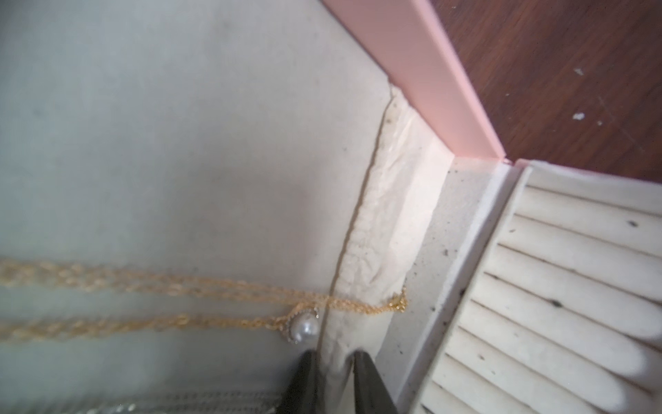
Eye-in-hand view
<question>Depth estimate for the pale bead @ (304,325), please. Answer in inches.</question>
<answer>3.3 in.</answer>
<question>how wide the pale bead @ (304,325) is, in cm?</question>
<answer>1.1 cm.</answer>
